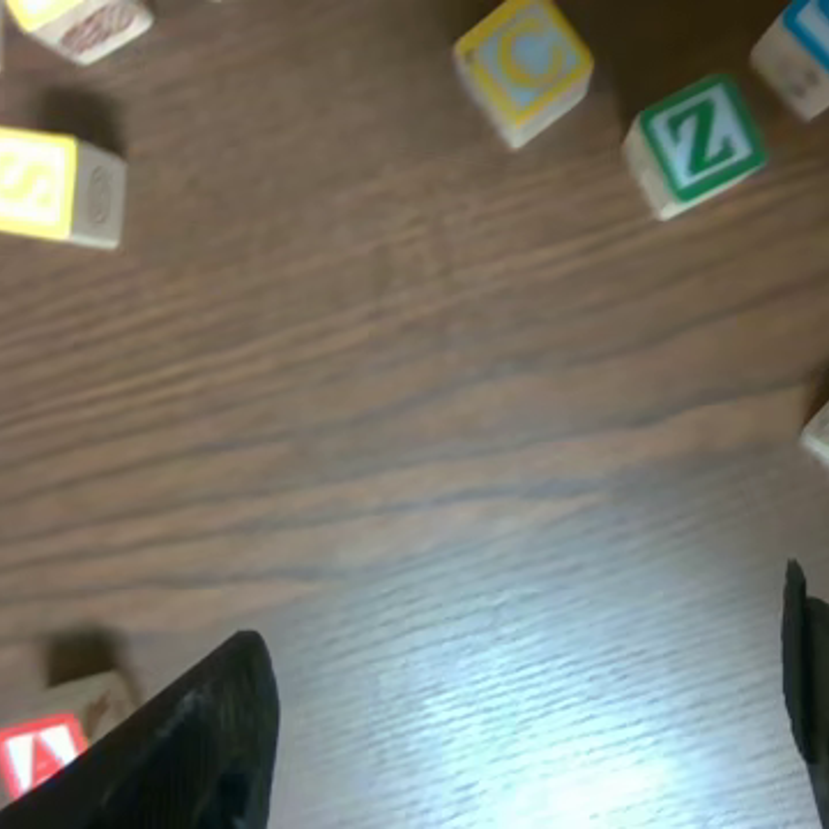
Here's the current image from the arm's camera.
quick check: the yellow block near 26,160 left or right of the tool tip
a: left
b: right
a

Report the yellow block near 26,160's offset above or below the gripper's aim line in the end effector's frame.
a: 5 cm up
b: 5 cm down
a

